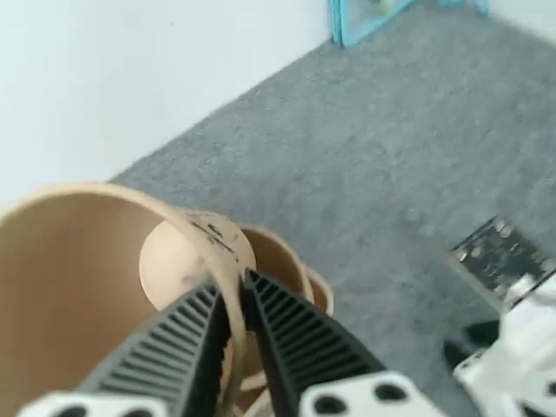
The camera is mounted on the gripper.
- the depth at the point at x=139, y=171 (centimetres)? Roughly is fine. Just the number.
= 43
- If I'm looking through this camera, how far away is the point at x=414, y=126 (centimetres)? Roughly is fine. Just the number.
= 41
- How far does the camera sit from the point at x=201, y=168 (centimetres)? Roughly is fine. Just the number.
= 42
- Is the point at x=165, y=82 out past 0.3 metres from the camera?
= yes
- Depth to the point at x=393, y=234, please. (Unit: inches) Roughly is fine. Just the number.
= 14
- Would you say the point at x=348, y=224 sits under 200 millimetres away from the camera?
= no
